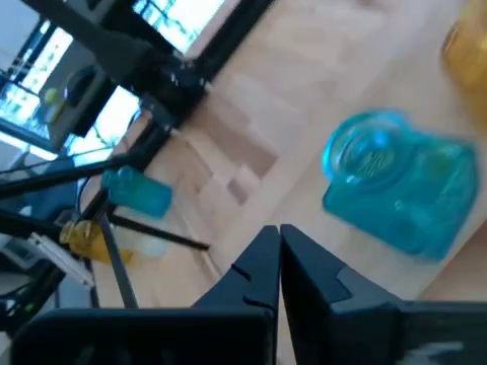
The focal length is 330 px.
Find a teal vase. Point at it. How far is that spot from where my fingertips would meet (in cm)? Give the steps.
Where the fingertips would meet: at (279, 238), depth ≈ 10.9 cm
Teal vase: at (402, 193), depth ≈ 18.5 cm
Ahead = object depth − fingertip depth = 18.5 − 10.9 = 7.6 cm
Right of the fingertips ≈ 7.7 cm
Down from the fingertips ≈ -1.3 cm
Total distance = √(ahead² + right² + down²) = √(7.6² + 7.7² + (-1.3)²) = 10.9 cm
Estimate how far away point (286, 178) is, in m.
0.36
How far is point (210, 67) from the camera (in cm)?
63.0
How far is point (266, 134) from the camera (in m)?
0.48
